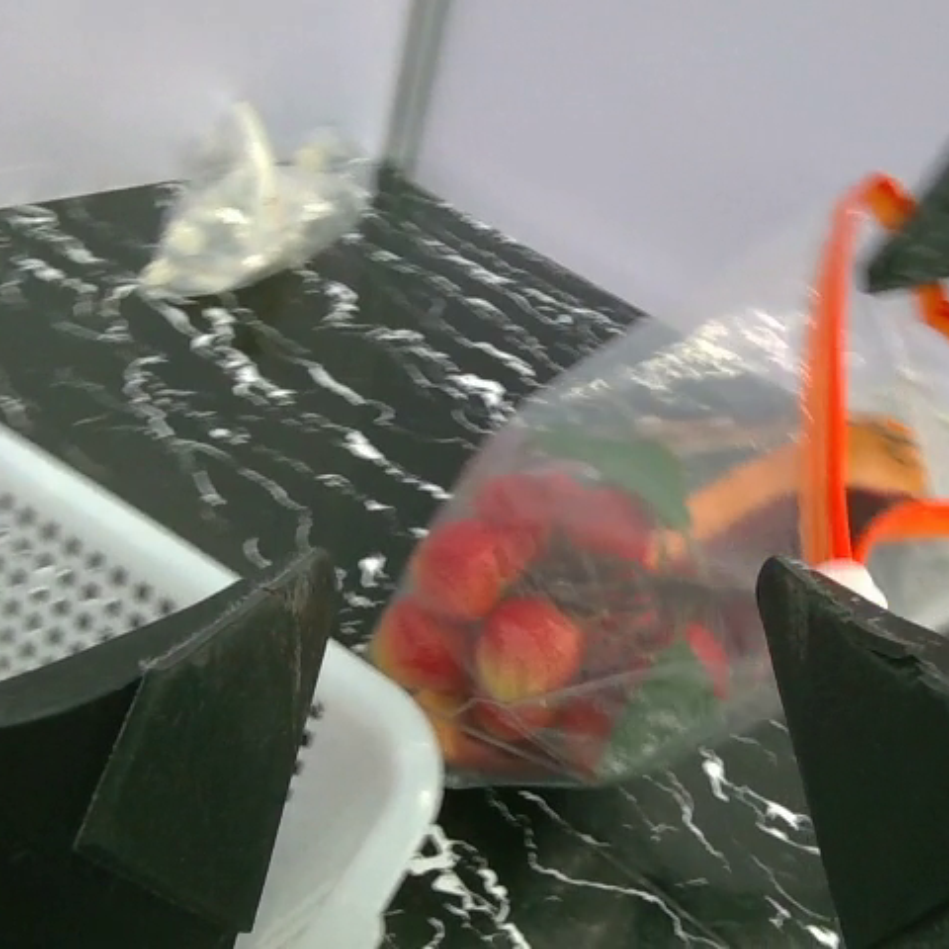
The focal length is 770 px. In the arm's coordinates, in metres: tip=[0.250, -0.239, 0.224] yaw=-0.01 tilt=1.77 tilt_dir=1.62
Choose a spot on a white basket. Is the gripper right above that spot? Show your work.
White basket: pixel (44, 568)
Going straight down, the gripper lands at: (432, 848)
Offset right in the picture ≈ -0.150 m
Offset up in the picture ≈ 0.093 m
Picture right, in the arm's axes = (cos(yaw), sin(yaw)) = (cos(-0.01), sin(-0.01)) = (1.000, -0.010)
Picture up, in the arm's axes = (-sin(yaw), cos(yaw)) = (0.010, 1.000)
Move = offset right × picture right + offset up × picture up = -0.150 × (1.000, -0.010) + 0.093 × (0.010, 1.000) = (-0.149, 0.095) m
New position = tip + move = (0.250, -0.239) + (-0.149, 0.095) = (0.101, -0.144) m
Distance to move = √((-0.149)² + 0.095²) = 0.177 m
Lined up (within 0.02 m)? 0.177 ≥ 0.02, so no
